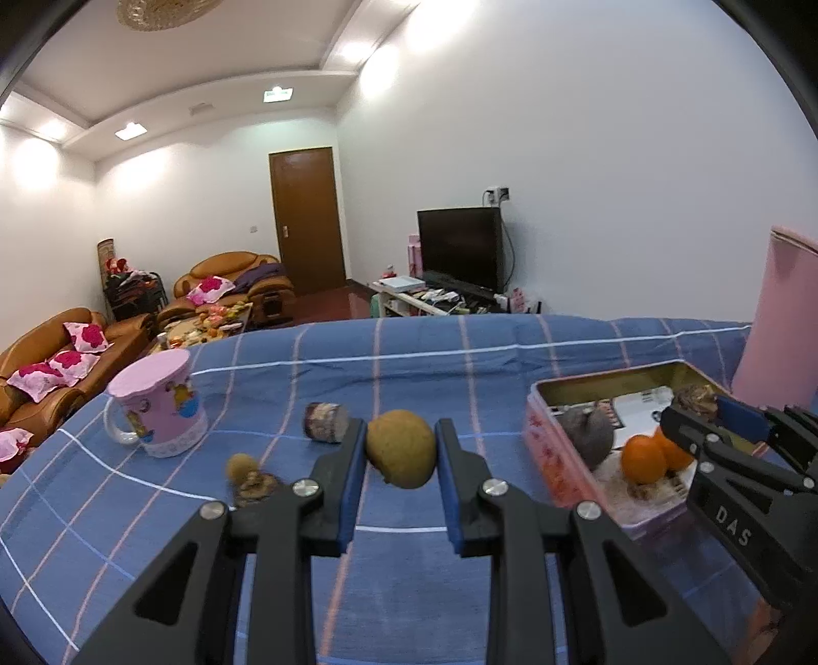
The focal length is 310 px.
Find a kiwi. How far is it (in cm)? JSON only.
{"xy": [402, 448], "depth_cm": 10.1}
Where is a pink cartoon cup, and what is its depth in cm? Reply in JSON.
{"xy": [157, 400], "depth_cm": 22.2}
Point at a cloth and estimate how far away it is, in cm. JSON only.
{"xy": [245, 280], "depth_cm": 315.1}
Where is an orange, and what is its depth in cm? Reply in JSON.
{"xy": [643, 463], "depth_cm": 16.1}
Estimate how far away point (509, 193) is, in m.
1.435
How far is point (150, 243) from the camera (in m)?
3.001
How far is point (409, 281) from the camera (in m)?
2.228
